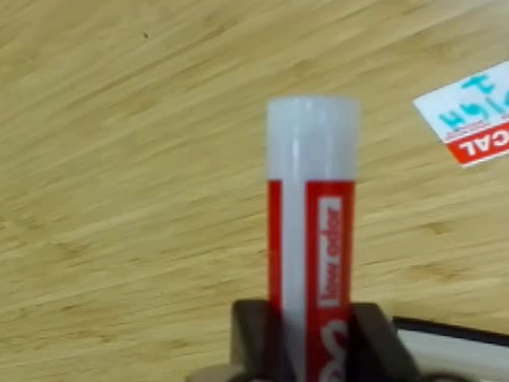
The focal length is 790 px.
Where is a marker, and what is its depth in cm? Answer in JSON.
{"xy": [311, 120], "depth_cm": 15.1}
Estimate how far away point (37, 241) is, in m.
0.444
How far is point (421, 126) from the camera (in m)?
0.296
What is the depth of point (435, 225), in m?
0.336
